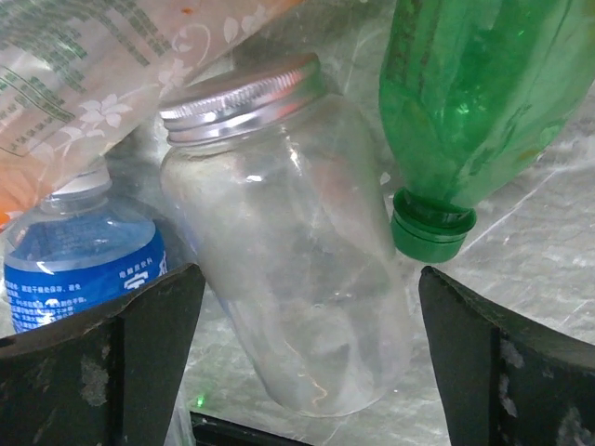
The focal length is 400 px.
**I'd like the distance from the camera to the blue-labelled bottle at pixel column 83, row 269. (in centimetres)**
Maybe 15.9cm.

**Along the viewing direction, how far away is point column 469, row 253? (in centimetres)**
Approximately 19.1cm.

**Let me know whether point column 514, row 298 is farther from the camera than 40cm.**
No

